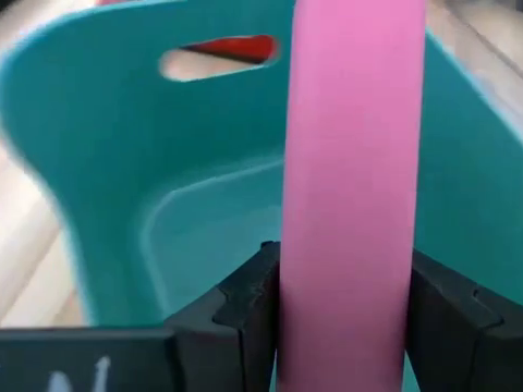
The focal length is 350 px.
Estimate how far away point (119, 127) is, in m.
0.19
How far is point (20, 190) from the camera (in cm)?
21.4
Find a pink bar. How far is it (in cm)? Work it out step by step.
Position in the image: (357, 61)
Endpoints: (284, 192), (414, 199)
Apparent span = sqrt((414 - 284)^2 + (199 - 192)^2) = 130 px
Actual span ≈ 2.8 cm
Distance from the camera = focal length * actual span / apparent span = 350 * 2.8 / 130 = 7.5 cm
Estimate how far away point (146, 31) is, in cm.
16.4
